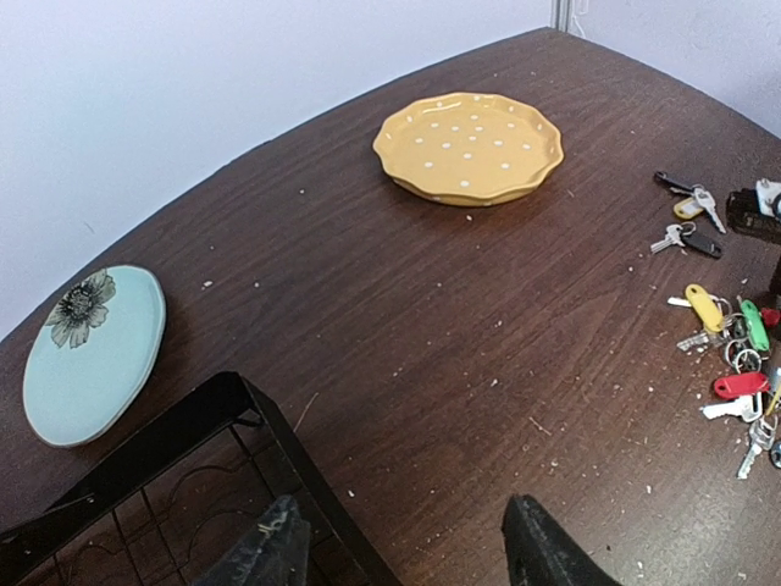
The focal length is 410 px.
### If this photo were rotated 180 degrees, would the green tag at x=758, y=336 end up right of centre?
no

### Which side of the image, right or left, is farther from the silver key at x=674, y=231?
left

